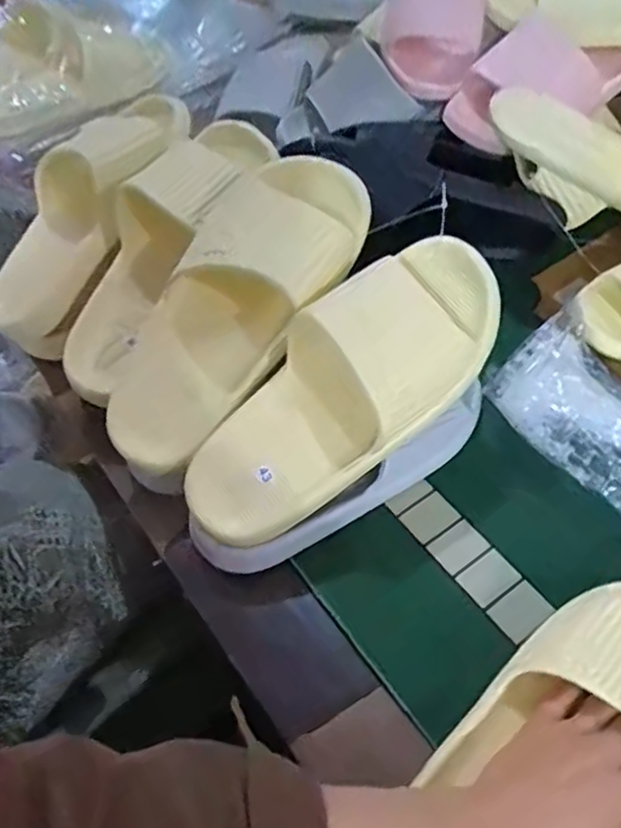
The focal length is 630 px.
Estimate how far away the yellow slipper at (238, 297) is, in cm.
45.3
